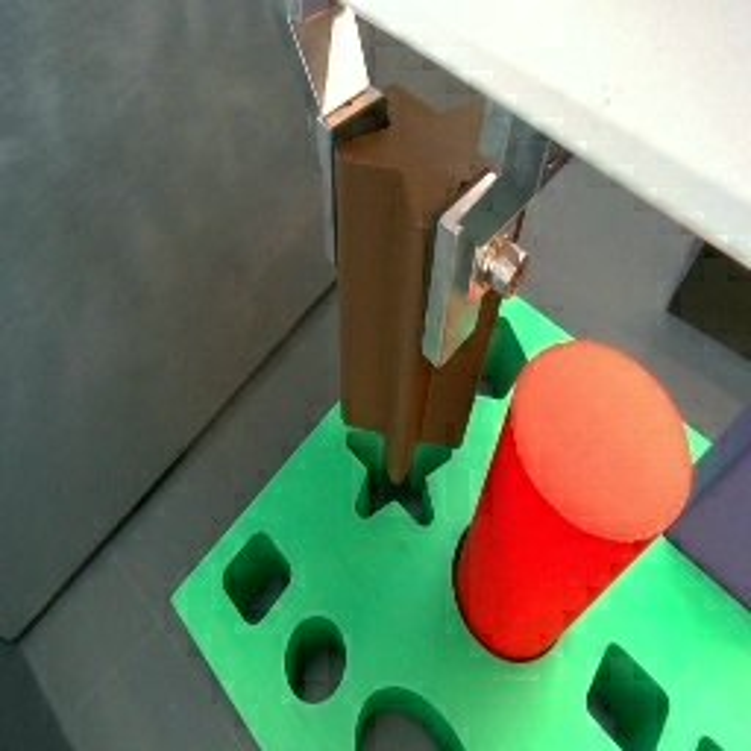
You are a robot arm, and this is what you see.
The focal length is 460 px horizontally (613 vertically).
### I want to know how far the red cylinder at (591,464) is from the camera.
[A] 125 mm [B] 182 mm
[A] 125 mm

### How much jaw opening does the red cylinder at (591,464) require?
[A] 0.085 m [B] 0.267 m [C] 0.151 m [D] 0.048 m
[D] 0.048 m

